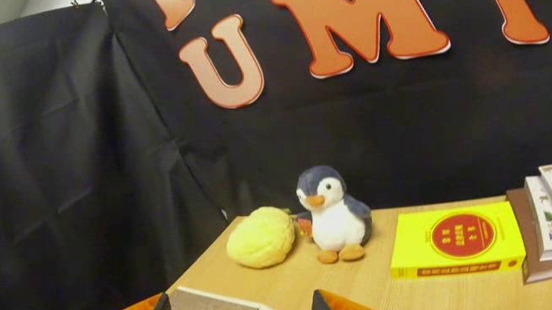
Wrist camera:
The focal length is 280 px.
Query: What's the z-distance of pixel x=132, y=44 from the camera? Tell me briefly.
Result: 108.0 centimetres from the camera.
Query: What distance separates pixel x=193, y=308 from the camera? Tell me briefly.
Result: Estimated at 34.1 centimetres.
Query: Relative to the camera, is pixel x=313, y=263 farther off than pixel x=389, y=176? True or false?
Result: false
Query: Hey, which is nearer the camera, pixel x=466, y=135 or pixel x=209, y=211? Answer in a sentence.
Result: The closer one is pixel x=466, y=135.
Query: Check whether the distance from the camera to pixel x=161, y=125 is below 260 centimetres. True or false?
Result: true
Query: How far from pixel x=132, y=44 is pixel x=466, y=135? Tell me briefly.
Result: 135.7 centimetres or so.
